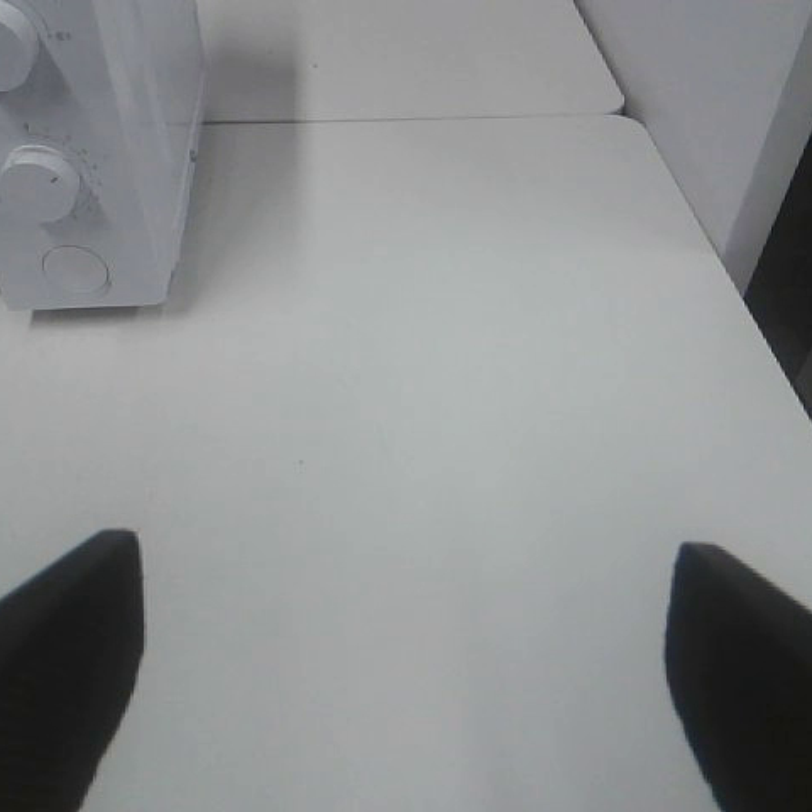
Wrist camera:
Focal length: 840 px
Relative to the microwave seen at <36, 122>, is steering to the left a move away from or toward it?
toward
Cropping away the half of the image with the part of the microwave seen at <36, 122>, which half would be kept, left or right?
right
